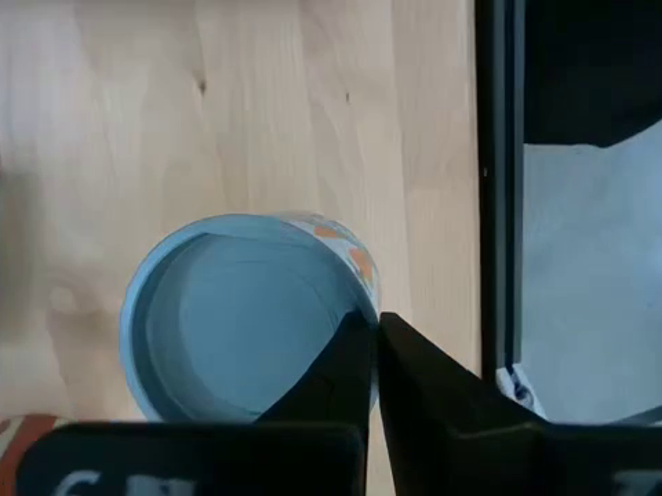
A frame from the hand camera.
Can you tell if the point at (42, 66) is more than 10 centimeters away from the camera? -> yes
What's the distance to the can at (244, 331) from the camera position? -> approximately 12.1 centimeters
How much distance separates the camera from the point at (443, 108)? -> approximately 24.8 centimeters
